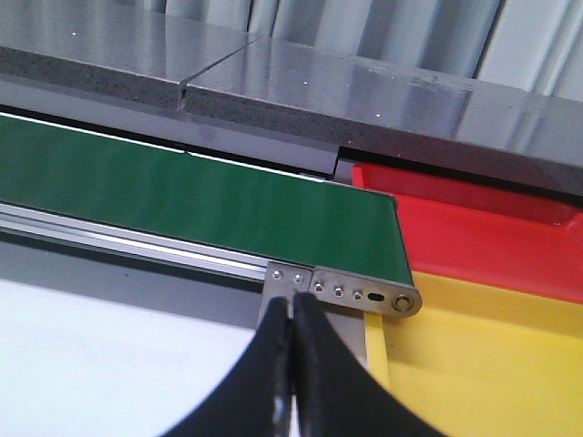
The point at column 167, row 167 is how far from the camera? about 0.426 metres
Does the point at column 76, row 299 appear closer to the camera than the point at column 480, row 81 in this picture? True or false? true
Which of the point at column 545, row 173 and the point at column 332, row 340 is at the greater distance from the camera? the point at column 545, row 173
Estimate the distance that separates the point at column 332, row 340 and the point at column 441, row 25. about 1.238 metres
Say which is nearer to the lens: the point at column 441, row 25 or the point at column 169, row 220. the point at column 169, row 220
